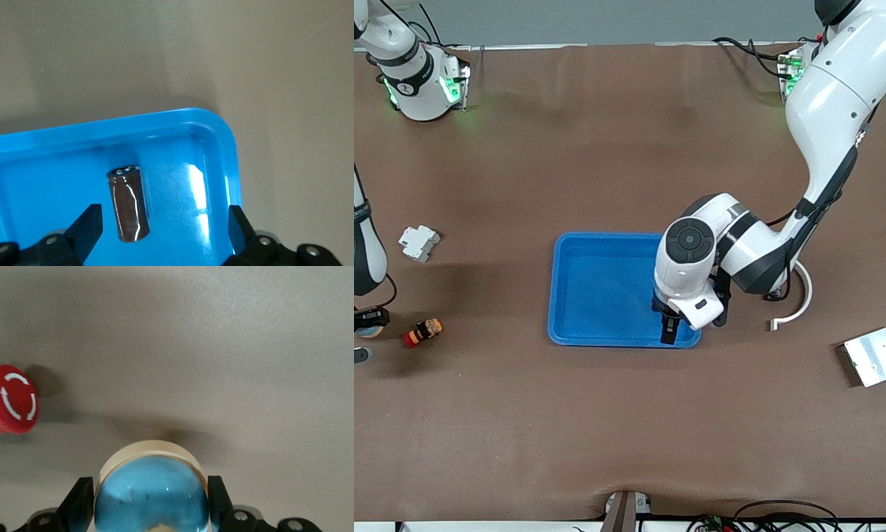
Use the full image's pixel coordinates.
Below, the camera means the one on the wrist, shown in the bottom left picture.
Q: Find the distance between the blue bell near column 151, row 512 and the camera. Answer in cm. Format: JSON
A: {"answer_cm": 12.8}
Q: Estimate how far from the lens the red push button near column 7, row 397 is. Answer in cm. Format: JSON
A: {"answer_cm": 14.2}
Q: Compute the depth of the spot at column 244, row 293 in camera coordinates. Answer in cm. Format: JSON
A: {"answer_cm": 15.7}
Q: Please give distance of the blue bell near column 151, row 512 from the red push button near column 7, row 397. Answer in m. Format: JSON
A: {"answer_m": 0.093}
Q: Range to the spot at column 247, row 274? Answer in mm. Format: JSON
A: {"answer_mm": 153}
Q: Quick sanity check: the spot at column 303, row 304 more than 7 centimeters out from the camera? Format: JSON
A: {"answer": true}
